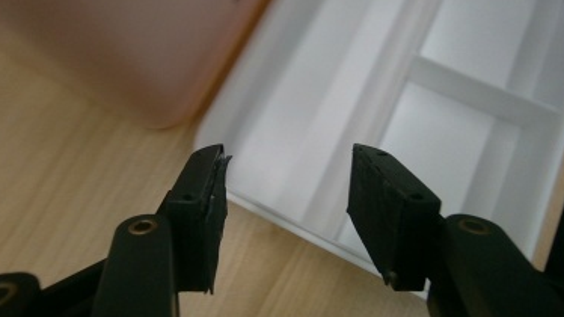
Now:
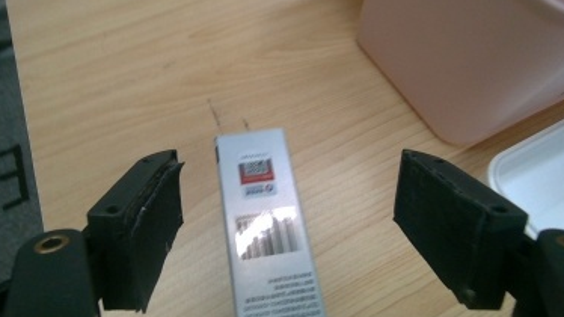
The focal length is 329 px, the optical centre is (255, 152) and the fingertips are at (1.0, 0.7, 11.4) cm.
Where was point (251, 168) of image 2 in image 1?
out of view
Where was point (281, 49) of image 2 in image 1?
out of view
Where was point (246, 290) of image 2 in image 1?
out of view
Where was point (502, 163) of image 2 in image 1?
[224, 130]
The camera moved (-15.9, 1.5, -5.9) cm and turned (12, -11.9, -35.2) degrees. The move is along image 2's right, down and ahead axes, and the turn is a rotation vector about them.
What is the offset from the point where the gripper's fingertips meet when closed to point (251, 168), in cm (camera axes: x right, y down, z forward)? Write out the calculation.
Same point in image 1: out of view, so can't triangulate
Estimated depth ≈ 15.8 cm
Right of the camera = (x - centre x) * depth / focal length = (251 - 255) * 15.8 / 329 = -0.2 cm
Down from the camera = (y - centre y) * depth / focal length = (168 - 152) * 15.8 / 329 = 0.8 cm
Offset = (right, down, depth) - fingertips = (-0.2, 0.8, 15.8) - (1.0, 0.7, 11.4) = (-1.2, 0.1, 4.4) cm
Is that point where the fingertips would close? no
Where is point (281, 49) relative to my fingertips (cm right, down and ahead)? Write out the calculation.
Same point in image 1: out of view, so can't triangulate
Estimated depth ≈ 31.0 cm
Right of the camera = (x - centre x) * depth / focal length = (281 - 255) * 31.0 / 329 = 2.4 cm
Down from the camera = (y - centre y) * depth / focal length = (49 - 152) * 31.0 / 329 = -9.7 cm
Offset = (right, down, depth) - fingertips = (2.4, -9.7, 31.0) - (1.0, 0.7, 11.4) = (1.4, -10.4, 19.6) cm
Is that point where the fingertips would close? no
